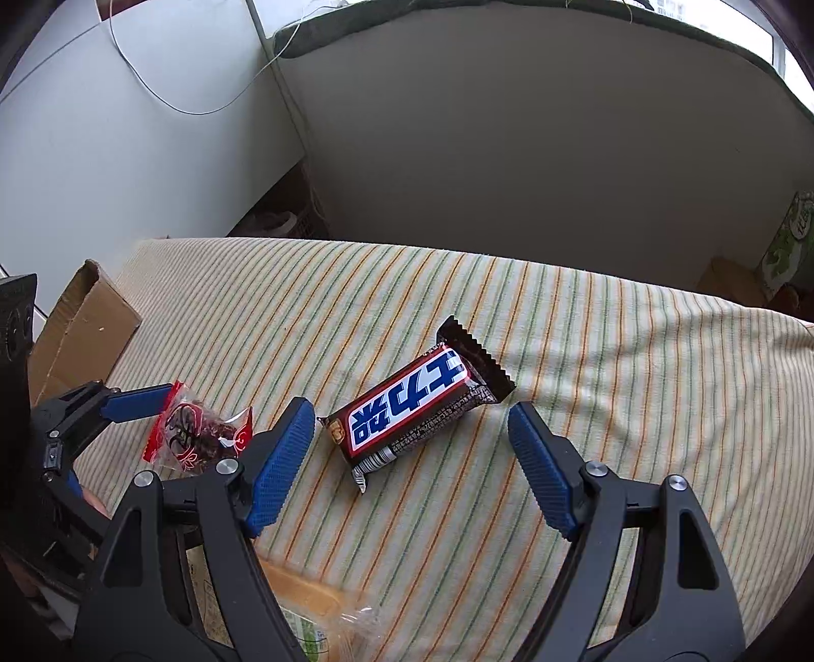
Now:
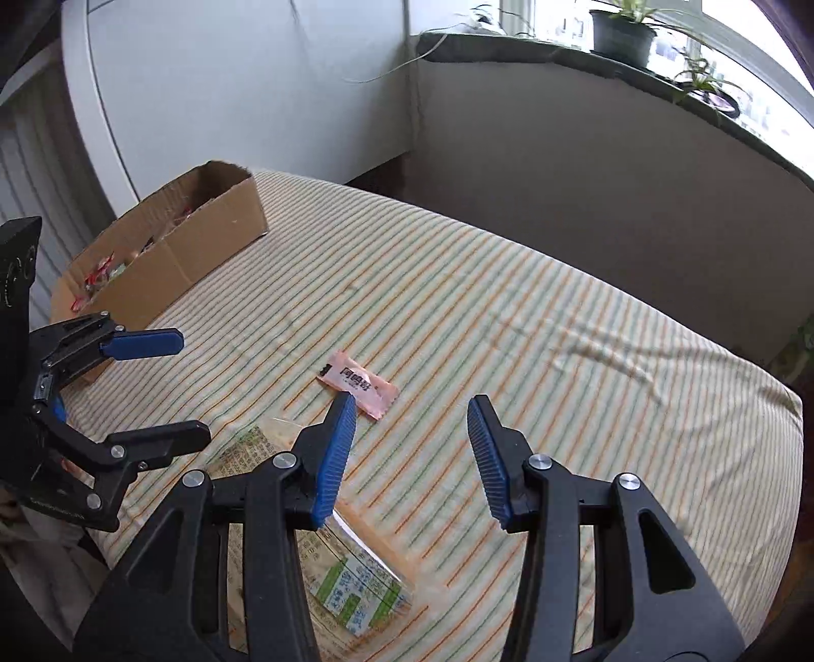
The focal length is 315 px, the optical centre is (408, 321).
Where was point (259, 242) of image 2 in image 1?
[134, 338]
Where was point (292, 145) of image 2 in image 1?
[171, 201]
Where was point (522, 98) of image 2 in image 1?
[395, 59]
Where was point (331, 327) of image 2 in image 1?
hidden
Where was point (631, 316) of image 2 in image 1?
[564, 303]
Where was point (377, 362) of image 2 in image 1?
hidden
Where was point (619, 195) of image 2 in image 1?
[537, 128]
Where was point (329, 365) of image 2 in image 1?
hidden
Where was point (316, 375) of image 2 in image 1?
hidden
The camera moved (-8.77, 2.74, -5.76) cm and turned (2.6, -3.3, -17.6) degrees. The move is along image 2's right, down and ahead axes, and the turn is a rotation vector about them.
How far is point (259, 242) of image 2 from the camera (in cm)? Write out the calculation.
Match in image 1: (134, 338)
Lens distortion: too large to triangulate
Depth by eye ≈ 28.3 cm
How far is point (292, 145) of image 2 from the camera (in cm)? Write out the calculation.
Match in image 1: (171, 201)
Lens distortion: too large to triangulate
Depth by eye ≈ 47.4 cm
